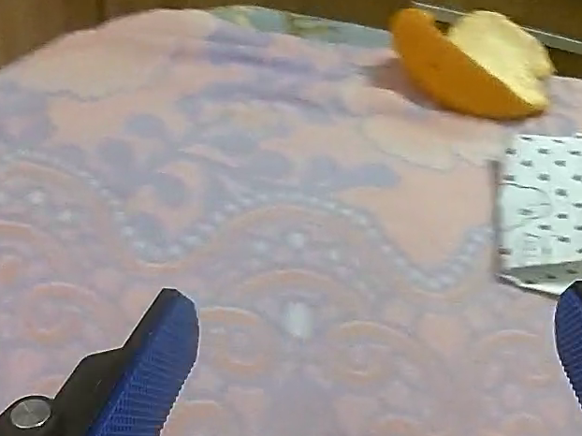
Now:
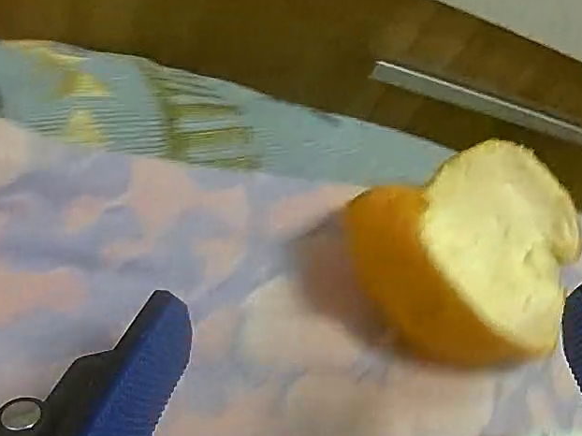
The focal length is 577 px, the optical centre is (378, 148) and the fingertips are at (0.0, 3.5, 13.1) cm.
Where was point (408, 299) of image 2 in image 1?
[442, 73]
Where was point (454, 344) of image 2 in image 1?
[474, 98]
